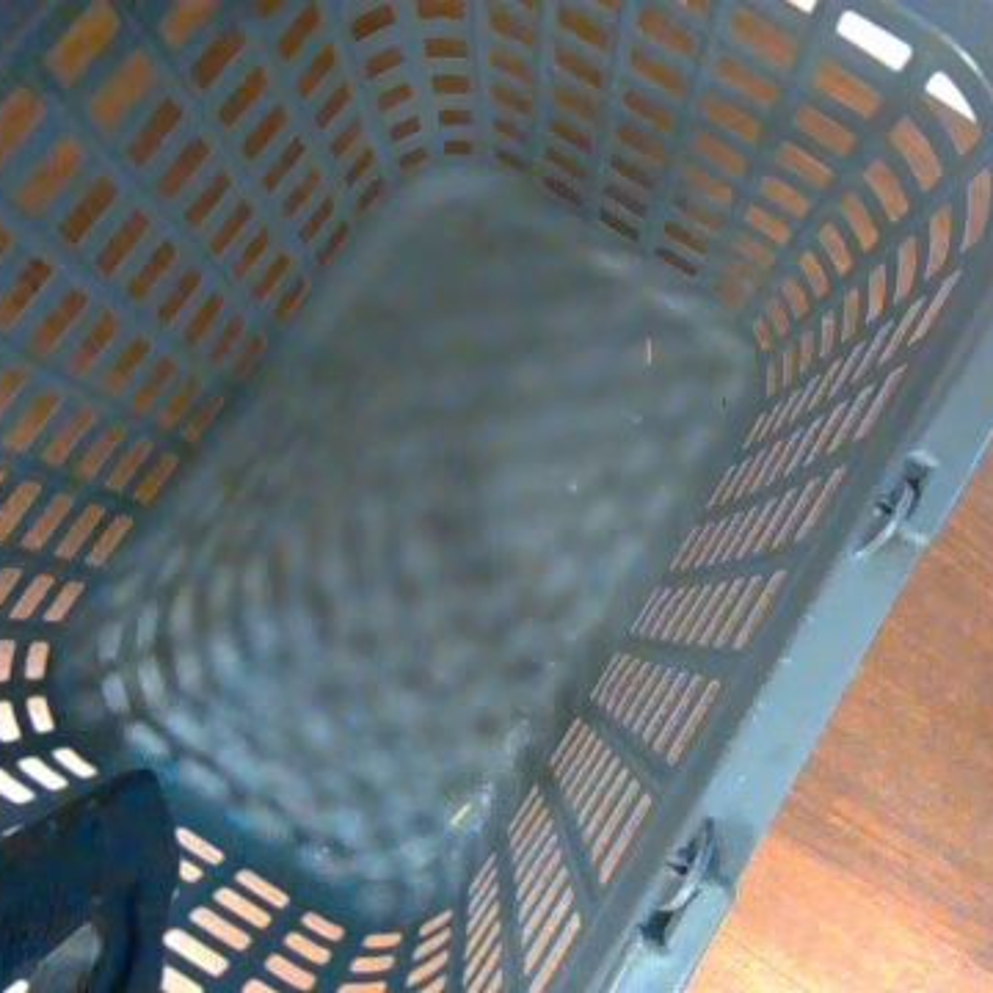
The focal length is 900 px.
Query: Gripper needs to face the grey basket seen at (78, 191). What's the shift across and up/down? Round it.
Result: 0.18 m to the left, then 0.03 m up
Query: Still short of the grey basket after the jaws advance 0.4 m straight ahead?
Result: Nope
